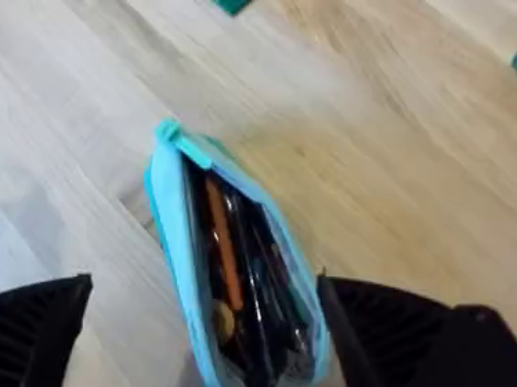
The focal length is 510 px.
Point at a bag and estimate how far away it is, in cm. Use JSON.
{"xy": [238, 264], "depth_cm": 38.7}
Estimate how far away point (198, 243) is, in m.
0.356
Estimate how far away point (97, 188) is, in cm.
46.8
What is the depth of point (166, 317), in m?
0.428
